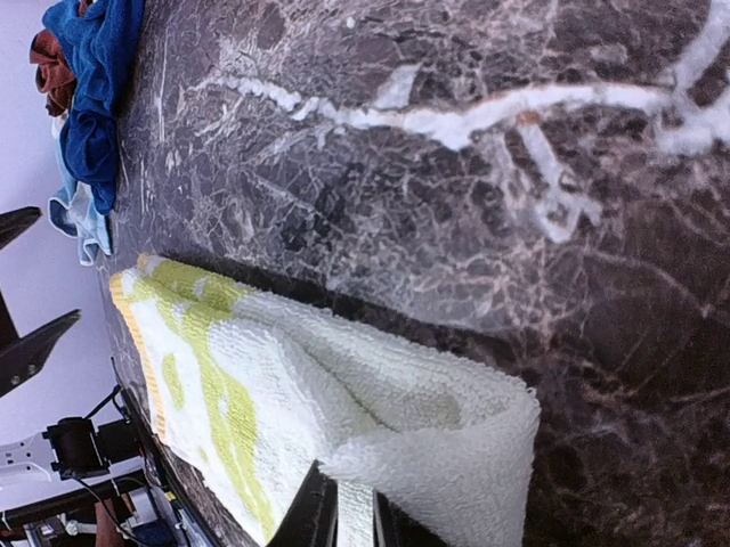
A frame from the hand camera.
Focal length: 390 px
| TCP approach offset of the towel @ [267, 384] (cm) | 2 |
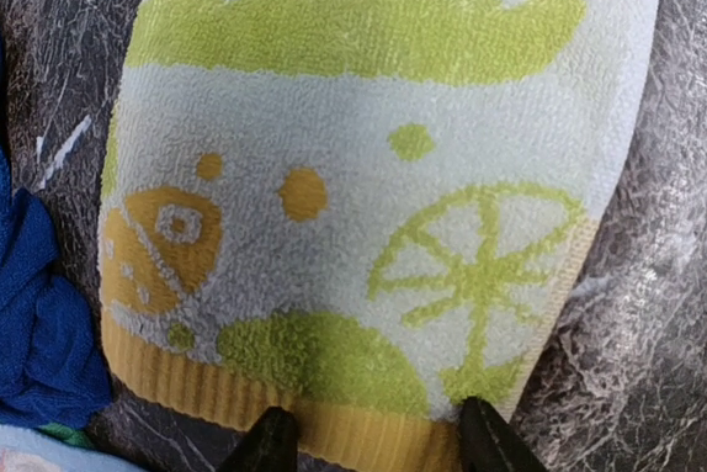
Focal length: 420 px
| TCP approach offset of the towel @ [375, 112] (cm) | 2 |
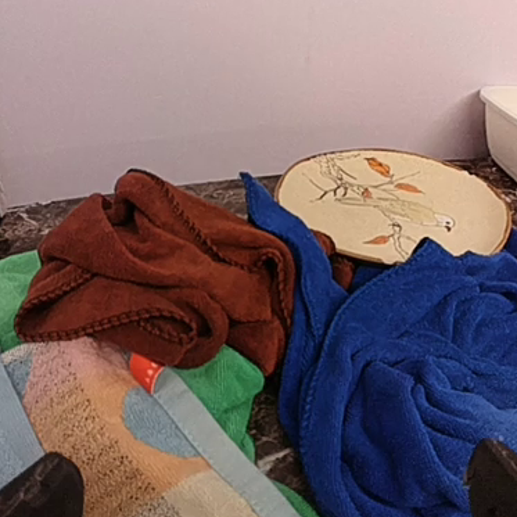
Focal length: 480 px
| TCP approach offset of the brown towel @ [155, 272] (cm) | 12 |
